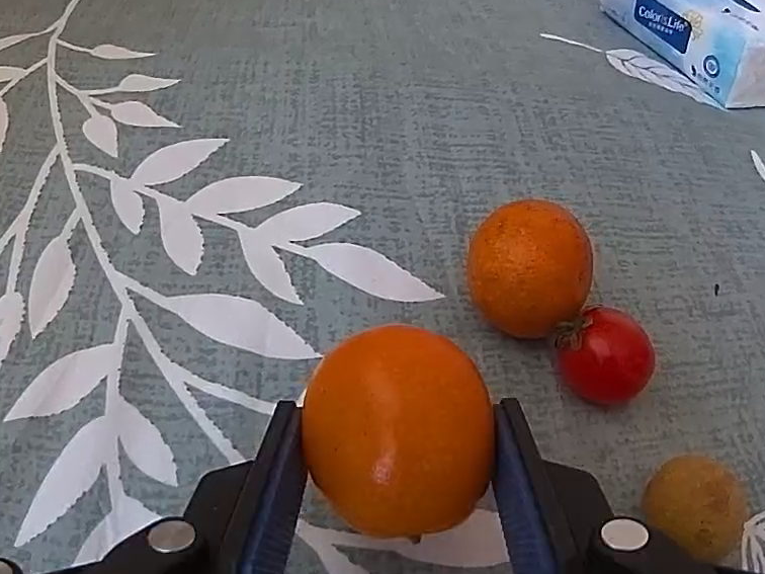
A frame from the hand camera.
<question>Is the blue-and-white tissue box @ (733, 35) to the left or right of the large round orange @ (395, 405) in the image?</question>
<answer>right</answer>
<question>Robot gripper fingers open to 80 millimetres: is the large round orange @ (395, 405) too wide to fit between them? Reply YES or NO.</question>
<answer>NO</answer>
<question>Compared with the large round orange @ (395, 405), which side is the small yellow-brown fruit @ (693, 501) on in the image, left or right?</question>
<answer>right</answer>
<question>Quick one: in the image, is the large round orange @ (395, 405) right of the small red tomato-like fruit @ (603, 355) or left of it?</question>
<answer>left</answer>
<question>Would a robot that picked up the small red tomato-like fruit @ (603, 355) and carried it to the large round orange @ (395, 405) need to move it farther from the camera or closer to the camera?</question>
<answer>closer</answer>
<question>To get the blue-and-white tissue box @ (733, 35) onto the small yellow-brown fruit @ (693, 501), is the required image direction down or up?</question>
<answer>down</answer>
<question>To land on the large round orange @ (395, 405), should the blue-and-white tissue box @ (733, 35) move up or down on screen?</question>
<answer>down</answer>
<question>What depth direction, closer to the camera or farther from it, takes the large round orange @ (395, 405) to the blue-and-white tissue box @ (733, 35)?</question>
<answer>farther</answer>
